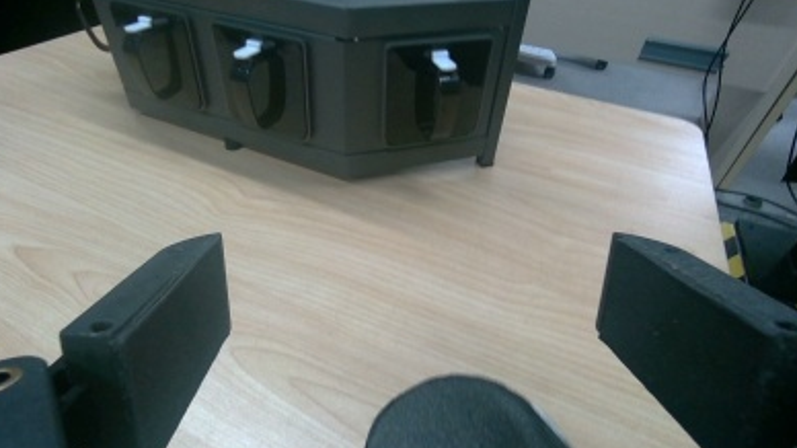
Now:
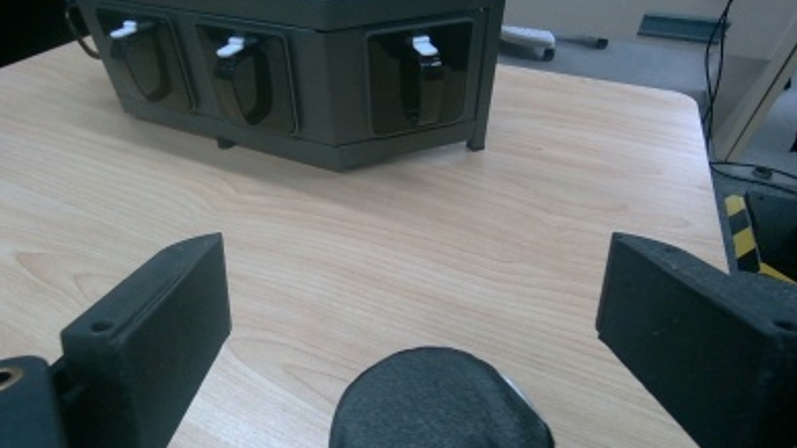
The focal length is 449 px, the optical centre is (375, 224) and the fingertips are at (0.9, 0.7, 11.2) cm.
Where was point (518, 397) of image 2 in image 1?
[552, 433]
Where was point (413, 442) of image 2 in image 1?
out of view
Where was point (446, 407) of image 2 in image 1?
[481, 441]
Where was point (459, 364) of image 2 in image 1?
[491, 395]
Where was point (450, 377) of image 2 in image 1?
[484, 408]
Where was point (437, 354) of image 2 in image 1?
[469, 383]
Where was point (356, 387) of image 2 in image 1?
[387, 414]
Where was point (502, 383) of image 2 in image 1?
[536, 417]
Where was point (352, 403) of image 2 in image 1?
[383, 432]
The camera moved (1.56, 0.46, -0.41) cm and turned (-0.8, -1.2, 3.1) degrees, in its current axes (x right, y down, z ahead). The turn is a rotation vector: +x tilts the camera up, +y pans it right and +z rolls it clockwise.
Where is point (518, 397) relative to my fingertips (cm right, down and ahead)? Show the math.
In image 1: (552, 433)
Lens distortion: small
With the camera's turn undone = (552, 433) rotated by (0.8, 1.2, -3.1) degrees = (573, 417)
Disparity in x = 573 - 518 = 55 px
Pixels from centre = 573 - 375 = 198 px
Depth = (focal length * move right - pixels from centre * move ahead) / disparity = (449 * 1.56 - 198 * (-0.41)) / 55 = (700.44 - (-81.18)) / 55 = 781.62 / 55 = 14.2 cm
Right of the camera = (x - centre x) * depth / focal length = (518 - 375) * 14.2 / 449 = 4.5 cm
Down from the camera = (y - centre y) * depth / focal length = (397 - 224) * 14.2 / 449 = 5.5 cm
From the fingertips = (right, down, depth) - fingertips = (4.5, 5.5, 14.2) - (0.9, 0.7, 11.2) = (3.6, 4.8, 3.0) cm
Is that point where the fingertips would close? no
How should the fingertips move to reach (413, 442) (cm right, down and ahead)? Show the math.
In image 1: out of view, so can't triangulate
Depth ~ 12.7 cm
Right of the camera = (x - centre x) * depth / focal length = (413 - 375) * 12.7 / 449 = 1.1 cm
Down from the camera = (y - centre y) * depth / focal length = (442 - 224) * 12.7 / 449 = 6.2 cm
From the fingertips = (right, down, depth) - fingertips = (1.1, 6.2, 12.7) - (0.9, 0.7, 11.2) = (0.2, 5.5, 1.5) cm
Is that point where the fingertips would close? no
